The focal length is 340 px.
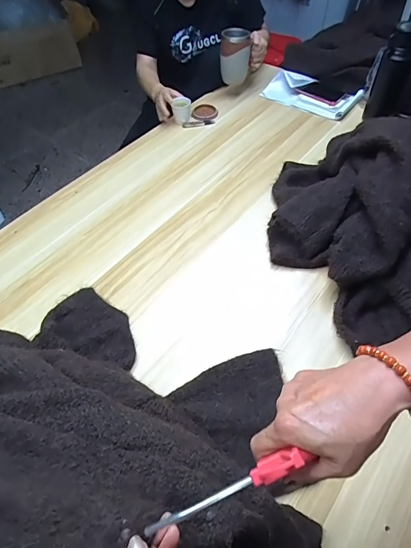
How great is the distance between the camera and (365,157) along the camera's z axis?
2.364 ft

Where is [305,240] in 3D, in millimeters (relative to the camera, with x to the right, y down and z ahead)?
(207, -70, 709)

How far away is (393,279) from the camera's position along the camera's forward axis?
0.615 meters

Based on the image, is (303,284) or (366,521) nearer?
(366,521)

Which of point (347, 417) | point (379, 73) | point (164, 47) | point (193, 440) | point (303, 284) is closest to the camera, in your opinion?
point (347, 417)

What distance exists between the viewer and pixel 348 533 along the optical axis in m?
0.457

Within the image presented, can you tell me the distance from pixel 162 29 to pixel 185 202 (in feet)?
2.177

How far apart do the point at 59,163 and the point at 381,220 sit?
196.7 cm

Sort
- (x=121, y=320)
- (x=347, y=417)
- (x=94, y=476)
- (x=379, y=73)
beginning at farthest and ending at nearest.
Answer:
(x=379, y=73) > (x=121, y=320) > (x=94, y=476) > (x=347, y=417)

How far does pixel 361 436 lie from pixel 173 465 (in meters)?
0.210

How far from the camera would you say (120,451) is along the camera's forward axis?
1.231 feet

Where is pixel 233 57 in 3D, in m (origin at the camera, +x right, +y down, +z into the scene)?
(0.083, -0.652, 1.023)

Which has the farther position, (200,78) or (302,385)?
(200,78)

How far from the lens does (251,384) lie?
574mm

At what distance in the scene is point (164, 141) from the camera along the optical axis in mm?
1028

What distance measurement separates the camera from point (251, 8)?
1098 mm

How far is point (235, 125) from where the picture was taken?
3.462ft

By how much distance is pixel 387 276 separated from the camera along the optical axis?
615mm

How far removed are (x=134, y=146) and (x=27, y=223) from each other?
37.8cm

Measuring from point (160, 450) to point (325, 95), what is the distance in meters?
1.096

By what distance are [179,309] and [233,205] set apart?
0.312 meters

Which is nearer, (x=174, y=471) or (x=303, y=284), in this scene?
(x=174, y=471)

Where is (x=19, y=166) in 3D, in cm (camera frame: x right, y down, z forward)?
(-111.4, -64.3, 203.5)
